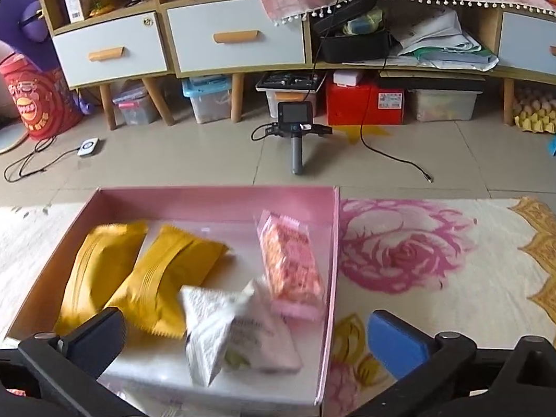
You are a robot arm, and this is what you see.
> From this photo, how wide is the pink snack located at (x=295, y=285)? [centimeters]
~3.9 cm
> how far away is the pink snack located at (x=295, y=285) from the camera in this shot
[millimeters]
~283 mm
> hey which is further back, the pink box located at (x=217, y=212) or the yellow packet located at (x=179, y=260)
the pink box
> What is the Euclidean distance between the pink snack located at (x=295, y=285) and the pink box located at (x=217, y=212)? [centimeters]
~13.4 cm
